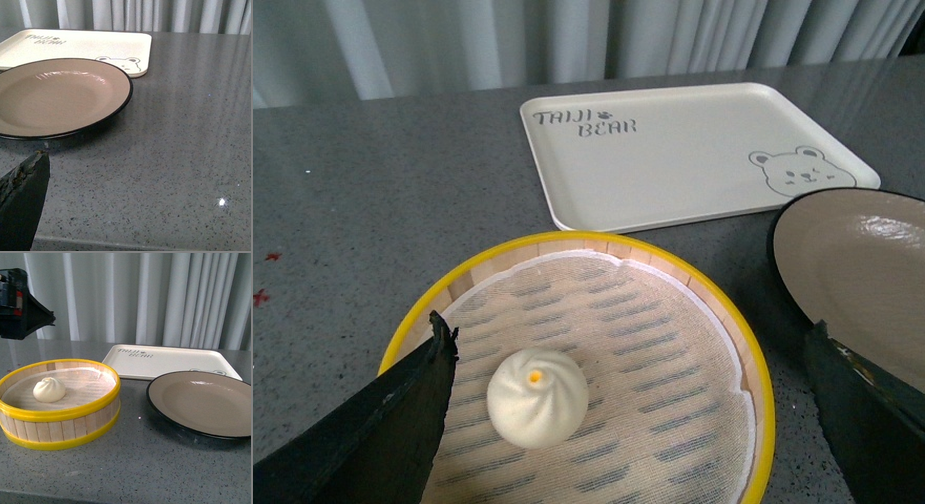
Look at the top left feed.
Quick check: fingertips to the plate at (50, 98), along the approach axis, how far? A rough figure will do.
around 11 in
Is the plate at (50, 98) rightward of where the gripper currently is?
no
